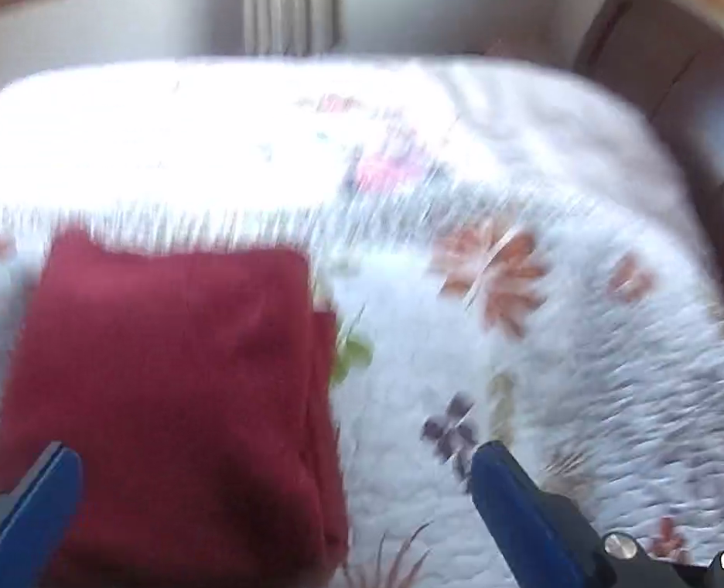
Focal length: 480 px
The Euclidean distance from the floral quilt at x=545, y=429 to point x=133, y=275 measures 42.2 cm.
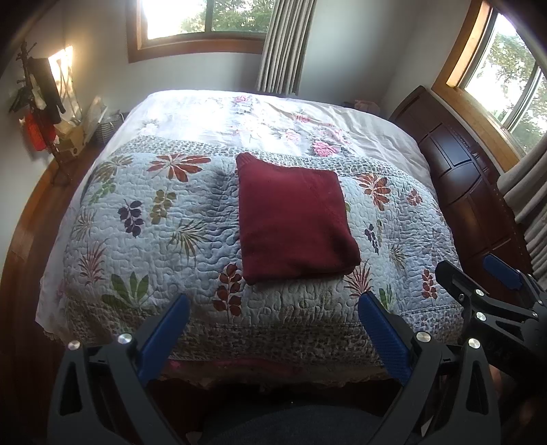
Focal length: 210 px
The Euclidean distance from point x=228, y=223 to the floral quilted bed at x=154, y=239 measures 17.3 cm.
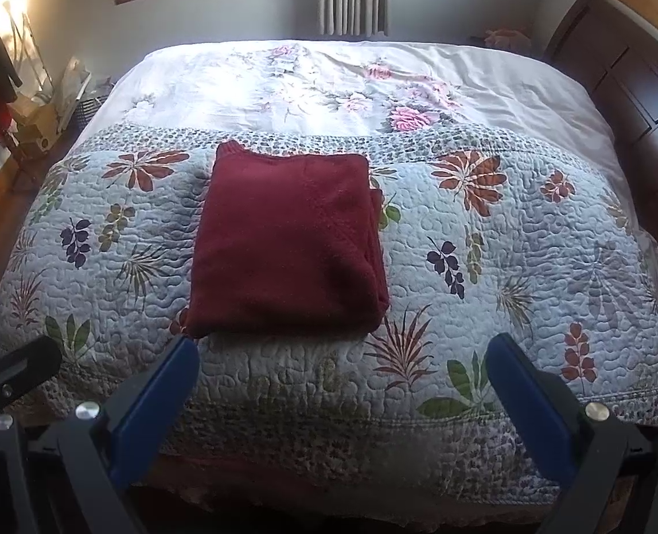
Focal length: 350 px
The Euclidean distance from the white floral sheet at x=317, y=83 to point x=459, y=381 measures 103.9 cm.
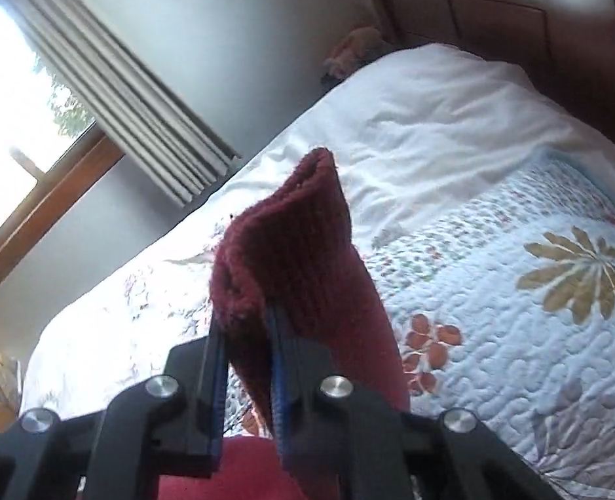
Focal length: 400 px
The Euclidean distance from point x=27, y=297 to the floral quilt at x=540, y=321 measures 256.7 cm.
